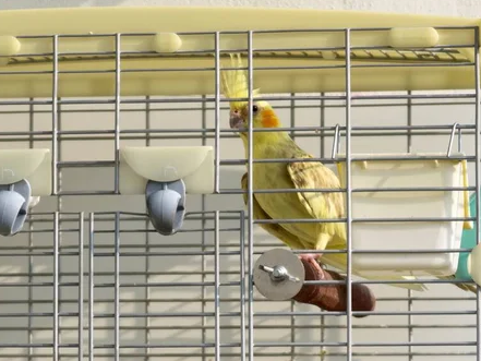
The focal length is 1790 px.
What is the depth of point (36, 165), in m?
1.333
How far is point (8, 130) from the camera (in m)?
1.848
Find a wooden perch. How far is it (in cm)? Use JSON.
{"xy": [335, 293], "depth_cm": 152.0}
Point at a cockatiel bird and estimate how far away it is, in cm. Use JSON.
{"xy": [293, 181], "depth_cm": 158.0}
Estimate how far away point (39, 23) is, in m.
1.367
